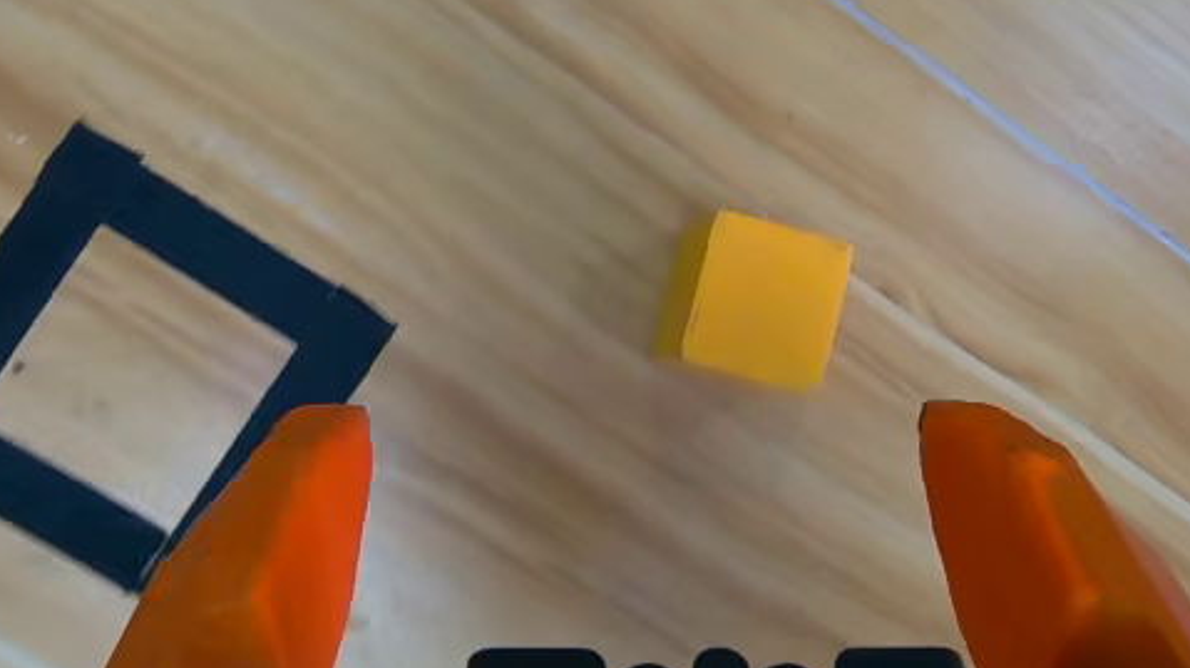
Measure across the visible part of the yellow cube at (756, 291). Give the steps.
Actual size ≈ 4.1 cm
Edge pixels: (733, 378), (775, 222)
Size in the image = sqrt((775 - 733)^2 + (378 - 222)^2) = 162 px
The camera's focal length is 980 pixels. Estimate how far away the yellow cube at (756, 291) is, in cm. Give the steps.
Distance from the camera = focal length * actual size / size in the image = 980 * 4.1 / 162 = 24.8 cm
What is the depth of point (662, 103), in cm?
28.5
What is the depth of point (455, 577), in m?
0.278
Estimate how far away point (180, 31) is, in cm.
26.7
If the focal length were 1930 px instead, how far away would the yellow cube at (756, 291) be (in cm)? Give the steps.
Distance from the camera = focal length * actual size / size in the image = 1930 * 4.1 / 162 = 48.8 cm
